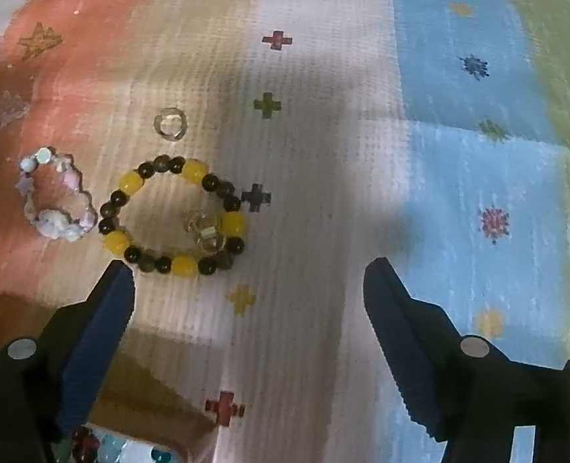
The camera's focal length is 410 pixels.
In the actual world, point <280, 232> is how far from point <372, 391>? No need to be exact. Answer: Looks like 10 centimeters.
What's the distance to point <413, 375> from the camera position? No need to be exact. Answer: I'd estimate 9 centimeters.
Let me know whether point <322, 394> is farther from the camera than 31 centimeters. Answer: no
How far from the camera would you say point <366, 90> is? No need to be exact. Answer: Around 24 centimeters.
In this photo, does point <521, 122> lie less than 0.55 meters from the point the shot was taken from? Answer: yes
